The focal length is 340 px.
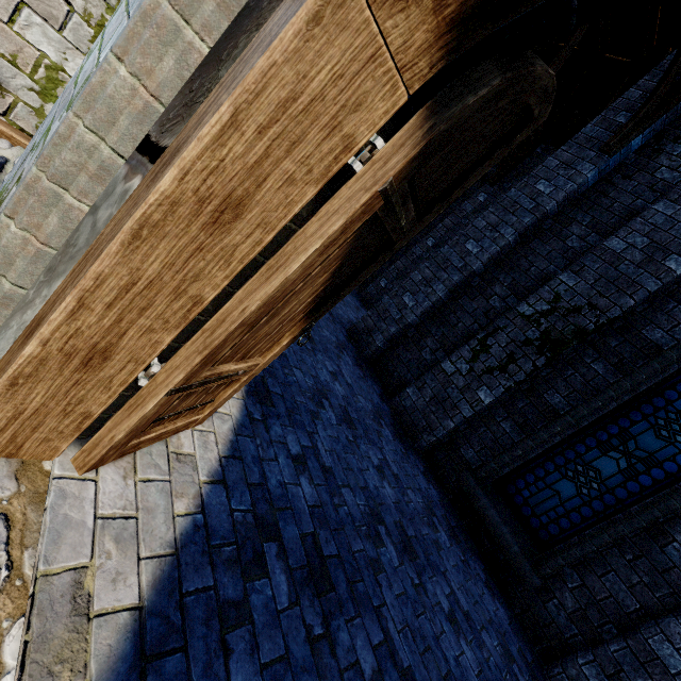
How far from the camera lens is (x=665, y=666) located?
342 centimetres

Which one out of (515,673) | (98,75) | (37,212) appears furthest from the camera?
(515,673)

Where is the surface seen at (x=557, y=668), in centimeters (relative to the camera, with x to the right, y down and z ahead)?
(246, 372, 386)

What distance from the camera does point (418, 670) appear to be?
2422 mm

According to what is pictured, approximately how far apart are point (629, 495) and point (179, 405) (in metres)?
5.68

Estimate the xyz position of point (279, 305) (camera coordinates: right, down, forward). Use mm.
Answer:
(-273, -154, 1520)

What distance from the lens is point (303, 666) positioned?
1.80 meters

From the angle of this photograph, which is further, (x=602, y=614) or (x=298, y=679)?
(x=602, y=614)

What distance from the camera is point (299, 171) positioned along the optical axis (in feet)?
3.44

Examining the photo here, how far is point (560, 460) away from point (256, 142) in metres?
5.88

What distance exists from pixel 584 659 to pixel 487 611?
1.12 metres

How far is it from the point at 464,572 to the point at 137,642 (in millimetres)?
3861

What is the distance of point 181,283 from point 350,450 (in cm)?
310

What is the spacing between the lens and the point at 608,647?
3703 millimetres

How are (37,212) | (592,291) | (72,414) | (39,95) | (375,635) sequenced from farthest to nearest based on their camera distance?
(592,291) > (39,95) > (375,635) > (72,414) > (37,212)

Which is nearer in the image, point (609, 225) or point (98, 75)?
point (98, 75)

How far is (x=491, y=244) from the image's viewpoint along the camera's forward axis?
20.0ft

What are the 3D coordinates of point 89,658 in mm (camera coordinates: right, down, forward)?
(-895, 1134, 1216)

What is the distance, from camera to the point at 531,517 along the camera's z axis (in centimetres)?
502

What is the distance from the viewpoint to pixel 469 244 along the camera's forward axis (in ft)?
20.8

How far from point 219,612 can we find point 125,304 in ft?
5.03

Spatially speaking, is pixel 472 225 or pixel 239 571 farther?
pixel 472 225

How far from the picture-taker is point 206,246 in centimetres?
110
